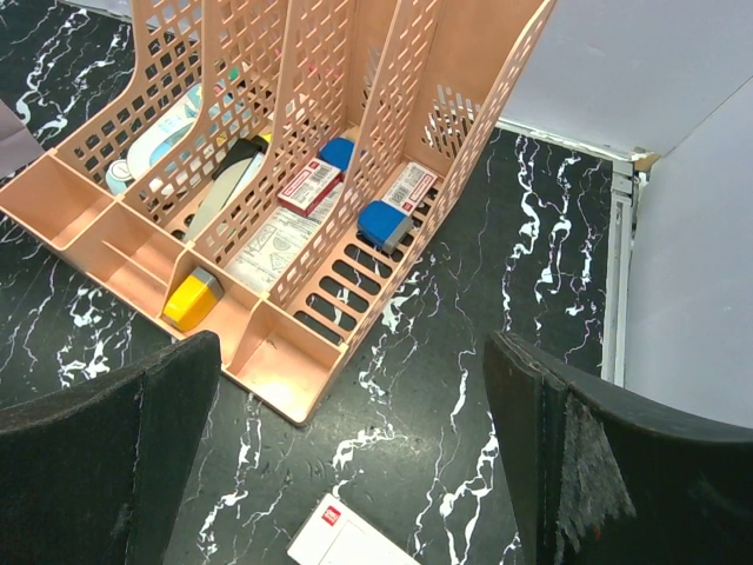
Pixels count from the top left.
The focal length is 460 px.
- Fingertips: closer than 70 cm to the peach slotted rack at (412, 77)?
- yep
